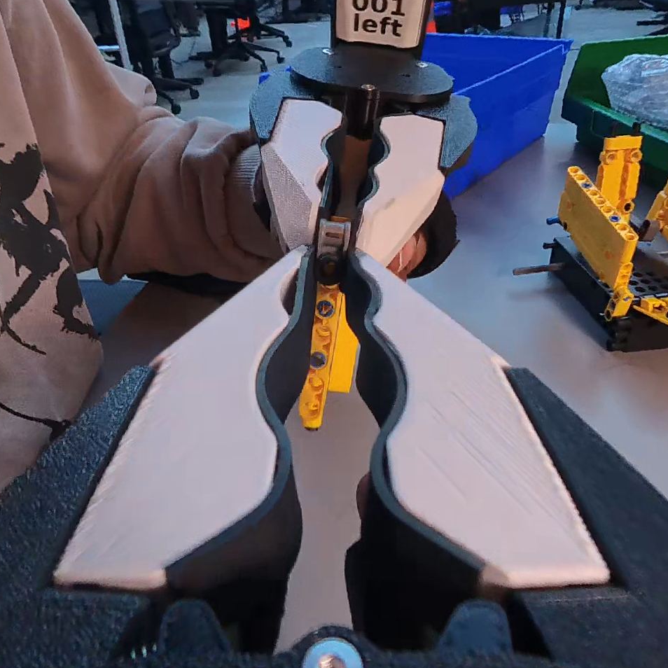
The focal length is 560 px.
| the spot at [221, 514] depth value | 3 in |
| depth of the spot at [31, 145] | 13 in |
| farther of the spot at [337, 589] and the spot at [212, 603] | the spot at [337, 589] |
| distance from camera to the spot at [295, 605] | 9 in |
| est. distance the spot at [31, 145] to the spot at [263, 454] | 12 in |
